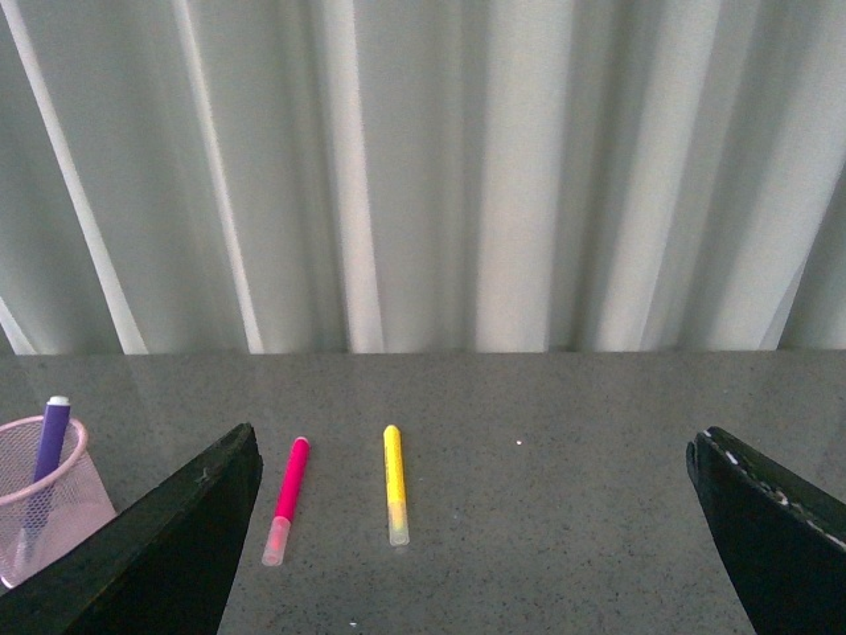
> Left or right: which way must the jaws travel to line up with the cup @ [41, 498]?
Left.
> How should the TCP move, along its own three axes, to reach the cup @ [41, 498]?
The fingertips will meet the cup @ [41, 498] after a gripper-frame move of 25.9 cm to the left, 20.0 cm down and 16.2 cm forward.
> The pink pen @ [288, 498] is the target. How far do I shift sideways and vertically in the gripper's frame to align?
Shift 12.4 cm to the left and 28.3 cm down.
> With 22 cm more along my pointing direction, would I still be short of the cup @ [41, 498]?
nope
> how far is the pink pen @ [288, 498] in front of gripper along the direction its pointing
It's 23.7 cm.
